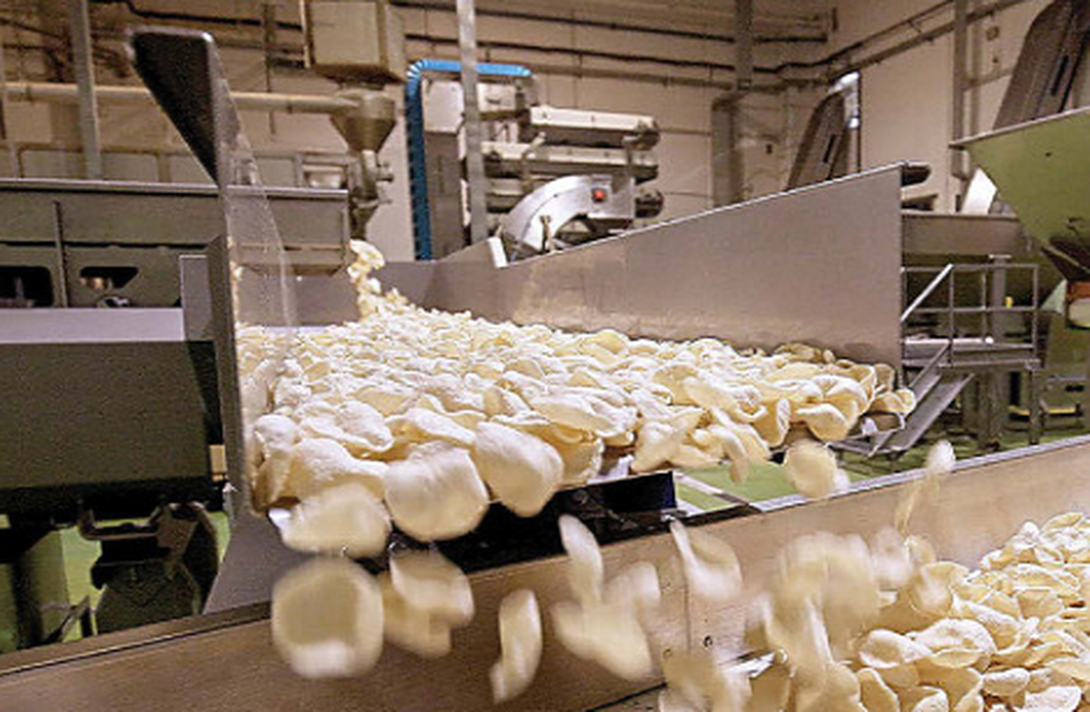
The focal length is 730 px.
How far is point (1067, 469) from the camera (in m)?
1.52
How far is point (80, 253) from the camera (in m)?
2.61
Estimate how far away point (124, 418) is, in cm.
144.1
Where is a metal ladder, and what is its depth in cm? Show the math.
Pixel: (952, 351)
Edge pixels: (873, 455), (1016, 265)
Span in the image = sqrt((1016 - 873)^2 + (455 - 265)^2) = 238 px
Physical span: about 112.9 cm
Distance from the camera = focal length * physical span / span in the image = 730 * 112.9 / 238 = 346.3 cm
